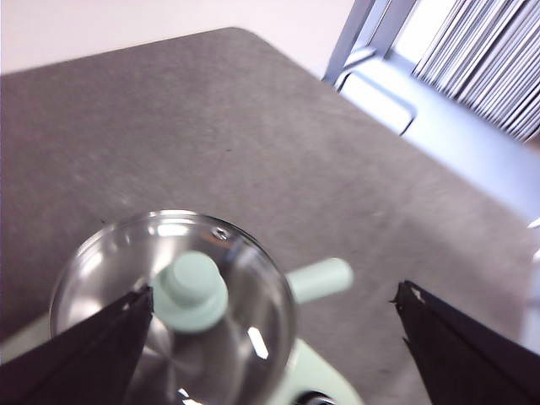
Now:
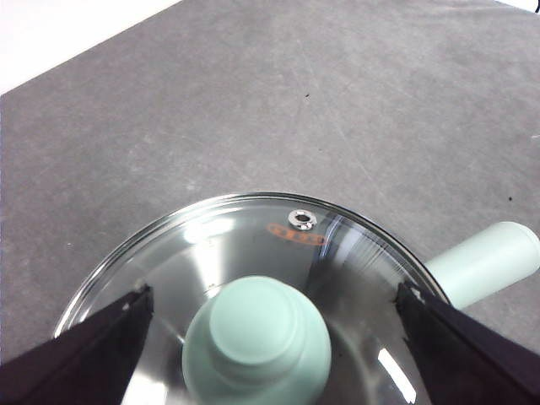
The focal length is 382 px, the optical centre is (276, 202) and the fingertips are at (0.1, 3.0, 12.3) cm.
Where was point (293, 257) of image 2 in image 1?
[212, 253]
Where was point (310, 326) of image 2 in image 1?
[220, 285]
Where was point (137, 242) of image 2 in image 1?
[121, 228]
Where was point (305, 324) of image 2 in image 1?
[219, 282]
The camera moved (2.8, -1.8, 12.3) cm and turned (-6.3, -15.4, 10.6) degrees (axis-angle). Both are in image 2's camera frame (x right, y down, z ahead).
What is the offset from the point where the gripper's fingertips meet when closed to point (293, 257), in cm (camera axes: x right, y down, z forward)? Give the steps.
Match in image 1: (212, 253)
Lens distortion: small
Without the rotation = (212, 253) rotated by (6.3, 15.4, -10.6) degrees = (321, 212)
Parallax in y = 212 − 257 = -45 px
Pixels from centre = 212 − 202 = 10 px
Depth = (focal length × move down − pixels from centre × move ahead) ÷ parallax = (382 × (-1.8) − 10 × 12.3) ÷ (-45) = (-687.6 − 123) ÷ (-45) = -810.6 ÷ (-45) = 18.0 cm
Right of the camera = (x − centre x) × depth ÷ focal length = (293 − 276) × 18.0 ÷ 382 = 0.8 cm
Down from the camera = (y − centre y) × depth ÷ focal length = (257 − 202) × 18.0 ÷ 382 = 2.6 cm
Offset = (right, down, depth) − fingertips = (0.8, 2.6, 18.0) − (0.1, 3.0, 12.3) = (0.7, -0.4, 5.7) cm
If I closed now, would that point be between the fingertips? no
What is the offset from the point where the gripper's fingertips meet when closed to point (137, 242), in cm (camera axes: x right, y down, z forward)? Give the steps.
Match in image 1: (121, 228)
Lens distortion: small
Without the rotation = (121, 228) rotated by (6.3, 15.4, -10.6) degrees = (234, 203)
Parallax in x = 234 − 137 = 97 px
Pixels from centre = 234 − 276 = -42 px
Depth = (focal length × move right − pixels from centre × move ahead) ÷ parallax = (382 × 2.8 − (-42) × 12.3) ÷ 97 = (1069.6 − (-516.6)) ÷ 97 = 1586.2 ÷ 97 = 16.4 cm
Right of the camera = (x − centre x) × depth ÷ focal length = (137 − 276) × 16.4 ÷ 382 = -6.0 cm
Down from the camera = (y − centre y) × depth ÷ focal length = (242 − 202) × 16.4 ÷ 382 = 1.7 cm
Offset = (right, down, depth) − fingertips = (-6.0, 1.7, 16.4) − (0.1, 3.0, 12.3) = (-6.1, -1.3, 4.1) cm
If I closed now, would that point be between the fingertips? no
